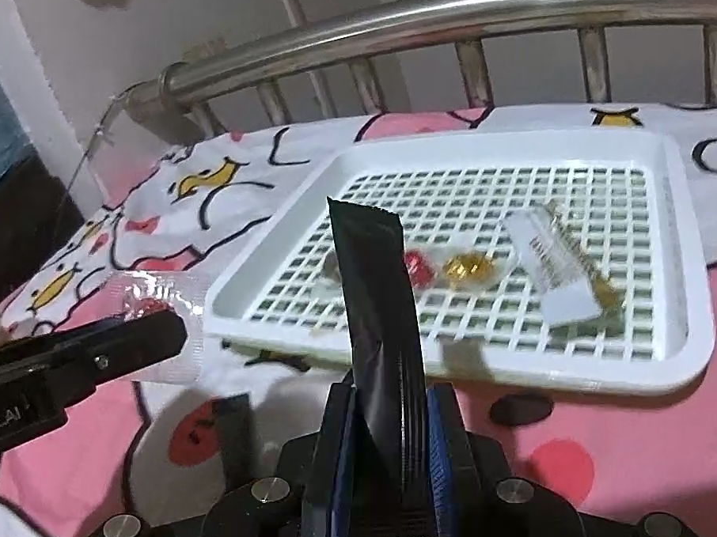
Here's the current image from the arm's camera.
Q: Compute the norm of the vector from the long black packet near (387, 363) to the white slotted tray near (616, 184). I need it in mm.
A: 294mm.
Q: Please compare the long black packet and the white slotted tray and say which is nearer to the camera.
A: The long black packet.
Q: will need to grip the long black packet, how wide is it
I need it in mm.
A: 18mm.
